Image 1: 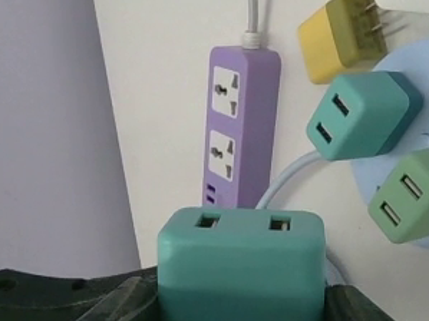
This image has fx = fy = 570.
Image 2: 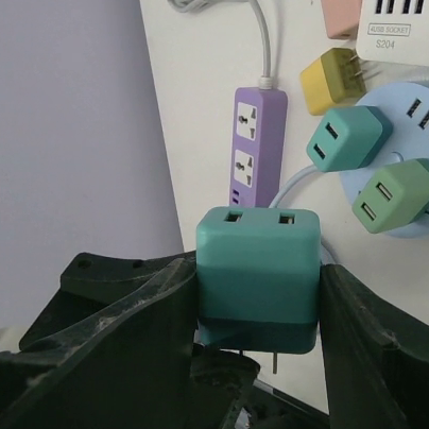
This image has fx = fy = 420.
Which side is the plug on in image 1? right
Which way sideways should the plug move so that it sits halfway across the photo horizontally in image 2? left
